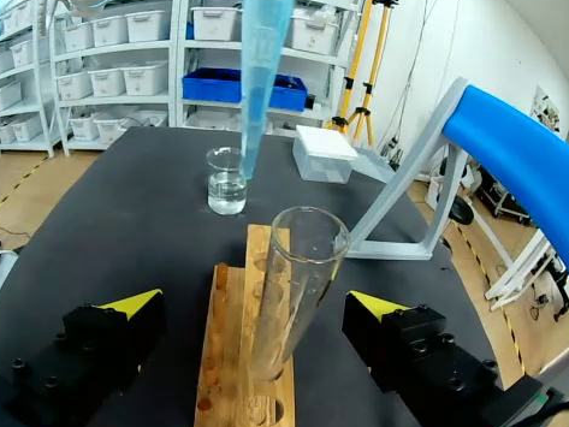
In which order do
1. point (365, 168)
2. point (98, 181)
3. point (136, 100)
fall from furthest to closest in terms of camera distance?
point (136, 100), point (365, 168), point (98, 181)

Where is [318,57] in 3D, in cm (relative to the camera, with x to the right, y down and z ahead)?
(24.4, -100.7, 141.7)

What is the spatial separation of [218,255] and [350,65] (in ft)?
5.33

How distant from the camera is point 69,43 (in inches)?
43.66

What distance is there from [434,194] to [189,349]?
2.31 meters

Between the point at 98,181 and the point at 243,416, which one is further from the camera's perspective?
the point at 98,181

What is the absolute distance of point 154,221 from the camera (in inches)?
13.03

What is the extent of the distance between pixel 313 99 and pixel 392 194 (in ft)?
5.34

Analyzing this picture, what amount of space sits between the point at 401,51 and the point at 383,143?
98.6 cm

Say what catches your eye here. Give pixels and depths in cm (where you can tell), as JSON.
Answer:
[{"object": "test tube", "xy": [297, 285]}, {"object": "wooden rack", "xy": [236, 416], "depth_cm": 15.8}]

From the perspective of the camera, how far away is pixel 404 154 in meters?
2.53

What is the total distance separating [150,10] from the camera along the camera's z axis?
1381 millimetres

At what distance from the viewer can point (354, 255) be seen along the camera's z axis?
1.136 ft

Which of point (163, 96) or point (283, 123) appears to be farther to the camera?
point (283, 123)

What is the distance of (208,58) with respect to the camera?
182.5 centimetres

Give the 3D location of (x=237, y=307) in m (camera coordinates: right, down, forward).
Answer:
(-0.046, 0.096, 0.243)

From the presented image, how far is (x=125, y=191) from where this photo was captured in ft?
1.20

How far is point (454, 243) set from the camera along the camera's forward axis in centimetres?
176.2
